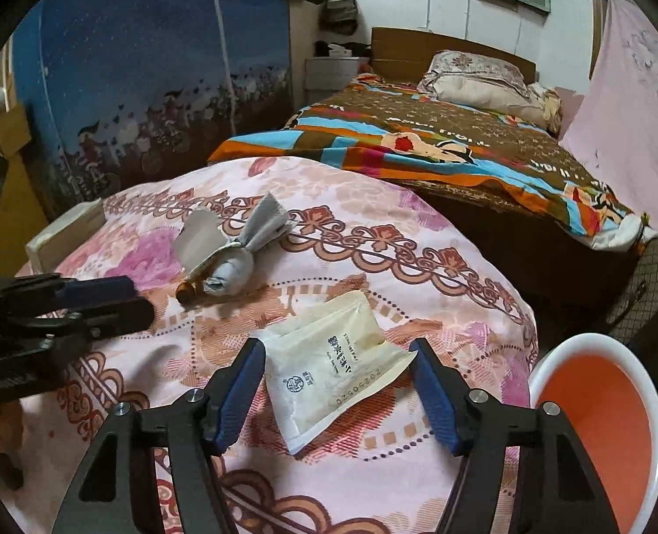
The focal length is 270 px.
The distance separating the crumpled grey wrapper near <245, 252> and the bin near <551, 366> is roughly 9 inches.
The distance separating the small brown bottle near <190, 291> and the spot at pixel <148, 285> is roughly 2 inches.
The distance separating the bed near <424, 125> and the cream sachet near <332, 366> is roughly 38 inches.
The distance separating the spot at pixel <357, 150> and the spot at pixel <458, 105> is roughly 50 inches.
